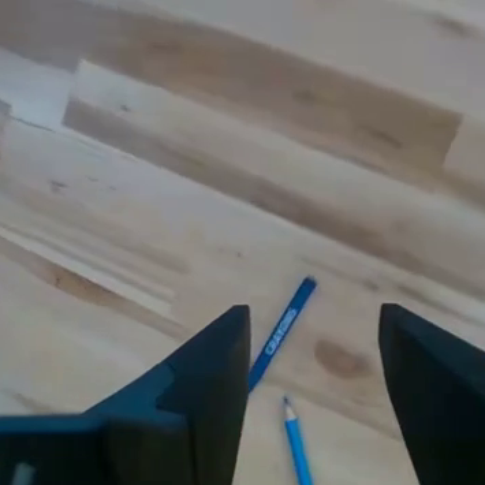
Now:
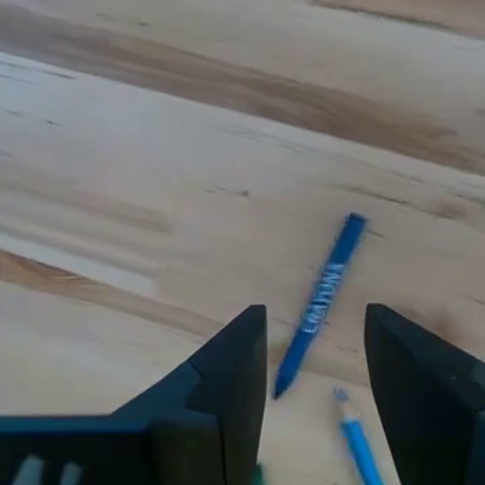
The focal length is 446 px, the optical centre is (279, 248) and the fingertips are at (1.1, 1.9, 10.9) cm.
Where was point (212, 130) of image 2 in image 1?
[224, 210]
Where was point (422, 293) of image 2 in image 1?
[348, 337]
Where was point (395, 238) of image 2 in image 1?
[333, 298]
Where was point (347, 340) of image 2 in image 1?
[293, 362]
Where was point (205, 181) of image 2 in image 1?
[214, 241]
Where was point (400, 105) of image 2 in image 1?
[347, 213]
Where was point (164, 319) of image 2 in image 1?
[174, 333]
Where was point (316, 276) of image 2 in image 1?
[278, 316]
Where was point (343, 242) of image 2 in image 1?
[299, 295]
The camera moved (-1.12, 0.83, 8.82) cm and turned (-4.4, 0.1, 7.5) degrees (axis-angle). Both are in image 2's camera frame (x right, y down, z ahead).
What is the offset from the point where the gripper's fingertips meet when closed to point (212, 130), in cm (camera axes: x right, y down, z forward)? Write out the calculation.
Match in image 1: (224, 210)
Lens distortion: small
Without the rotation = (224, 210) rotated by (4.4, -0.1, -7.5) degrees = (216, 183)
Parallax in y = 183 - 130 = 53 px
Pixels from centre = 183 - 248 = -65 px
Depth = (focal length * move down - pixels from centre * move ahead) / parallax = (446 * 0.83 - (-65) * 8.82) / 53 = (370.18 - (-573.3)) / 53 = 943.48 / 53 = 17.8 cm
Right of the camera = (x - centre x) * depth / focal length = (212 - 279) * 17.8 / 446 = -2.7 cm
Down from the camera = (y - centre y) * depth / focal length = (130 - 248) * 17.8 / 446 = -4.7 cm
Offset = (right, down, depth) - fingertips = (-2.7, -4.7, 17.8) - (1.1, 1.9, 10.9) = (-3.8, -6.6, 6.9) cm
Between the fingers? no
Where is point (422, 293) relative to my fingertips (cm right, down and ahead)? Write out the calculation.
Match in image 1: (348, 337)
Lens distortion: small
Without the rotation = (348, 337) rotated by (4.4, -0.1, -7.5) degrees = (355, 292)
Parallax in x = 355 - 422 = -67 px
Pixels from centre = 355 - 279 = 76 px
Depth = (focal length * move right - pixels from centre * move ahead) / parallax = (446 * (-1.12) - 76 * 8.82) / (-67) = (-499.52 - 670.32) / (-67) = -1169.84 / (-67) = 17.5 cm
Right of the camera = (x - centre x) * depth / focal length = (422 - 279) * 17.5 / 446 = 5.6 cm
Down from the camera = (y - centre y) * depth / focal length = (293 - 248) * 17.5 / 446 = 1.8 cm
Offset = (right, down, depth) - fingertips = (5.6, 1.8, 17.5) - (1.1, 1.9, 10.9) = (4.5, -0.1, 6.6) cm
Between the fingers? no
